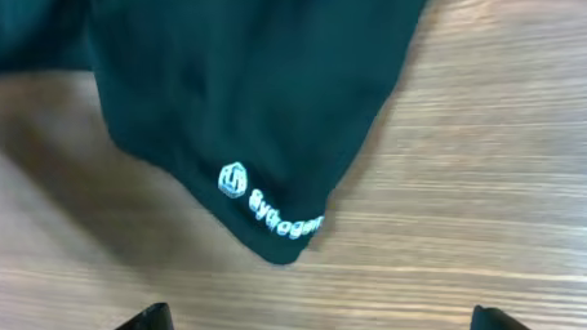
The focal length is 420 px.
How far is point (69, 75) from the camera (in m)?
0.261
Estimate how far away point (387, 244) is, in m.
0.229
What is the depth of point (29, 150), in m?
0.300
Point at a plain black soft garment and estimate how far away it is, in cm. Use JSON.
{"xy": [239, 36], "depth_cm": 21.2}
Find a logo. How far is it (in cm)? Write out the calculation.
Location: (234, 172)
Edges: (232, 164), (232, 197)
Apparent size = 197 - 164 = 33 px
True size: about 1.9 cm
Distance = focal length * true size / apparent size = 420 * 1.9 / 33 = 24.2 cm
